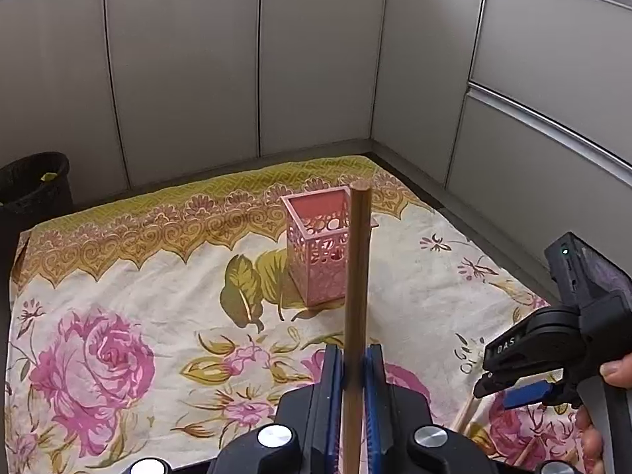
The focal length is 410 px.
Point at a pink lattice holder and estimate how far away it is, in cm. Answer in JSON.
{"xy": [328, 256], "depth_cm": 41.3}
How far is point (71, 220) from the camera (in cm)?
51.3
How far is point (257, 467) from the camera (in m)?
0.068
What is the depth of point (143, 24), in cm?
77.4
